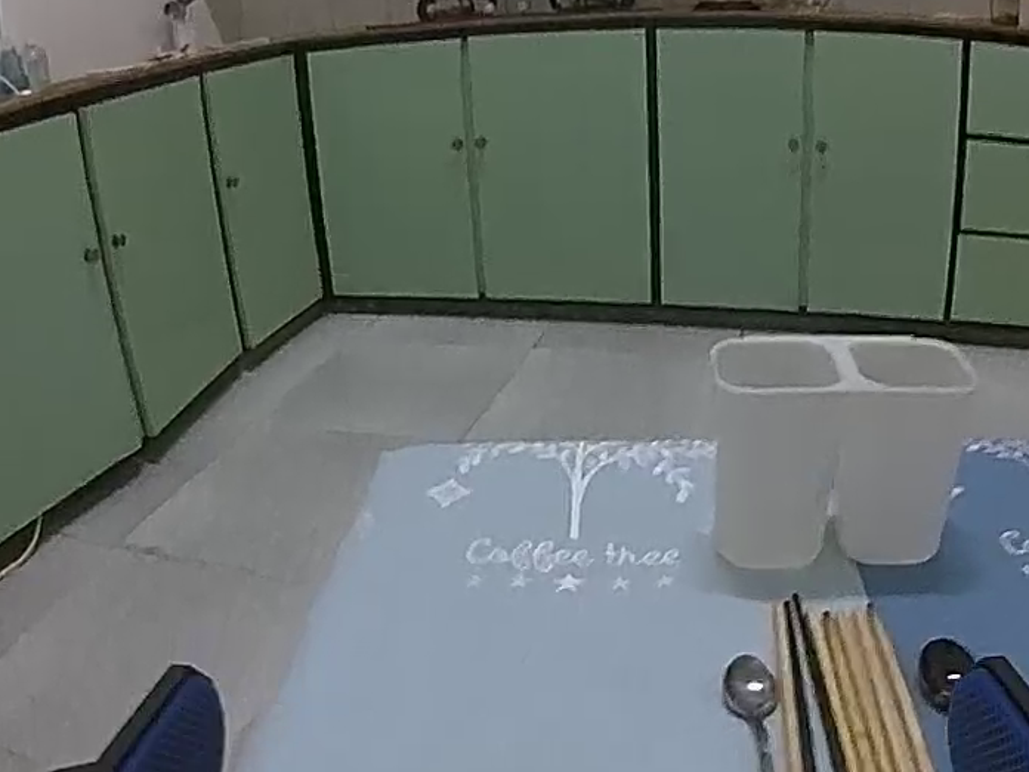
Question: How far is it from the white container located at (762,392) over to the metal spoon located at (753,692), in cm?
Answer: about 15.8 cm

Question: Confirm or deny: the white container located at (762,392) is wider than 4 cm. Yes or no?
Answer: yes

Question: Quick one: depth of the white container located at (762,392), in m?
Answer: about 0.480 m

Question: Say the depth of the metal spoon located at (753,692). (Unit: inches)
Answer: about 17.1 in

